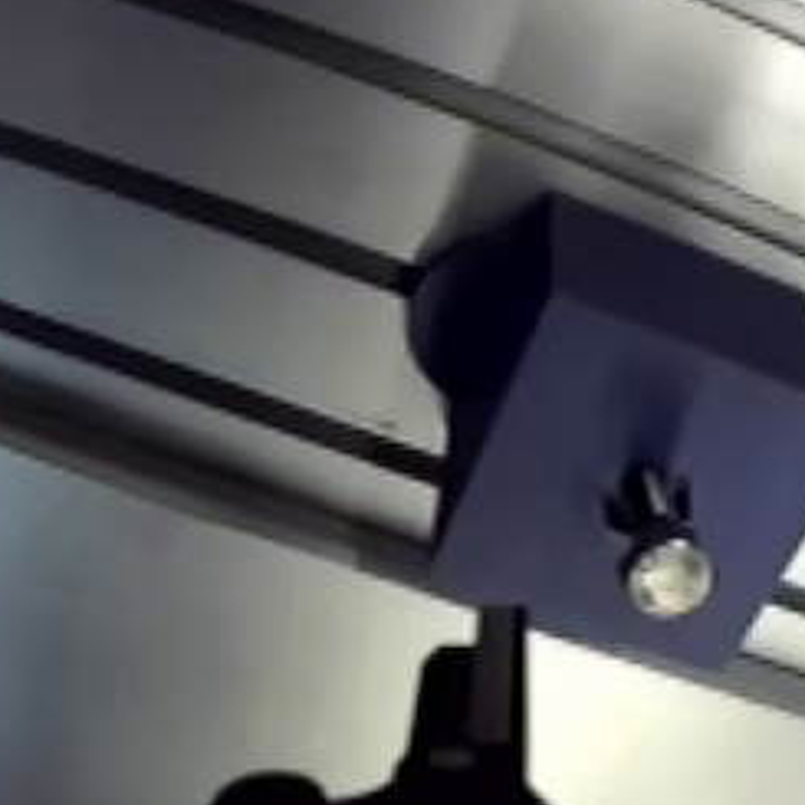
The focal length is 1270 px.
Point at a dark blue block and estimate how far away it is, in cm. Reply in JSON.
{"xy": [622, 356], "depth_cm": 25.5}
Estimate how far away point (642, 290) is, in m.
0.270
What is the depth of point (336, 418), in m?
0.348
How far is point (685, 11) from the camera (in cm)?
28.2
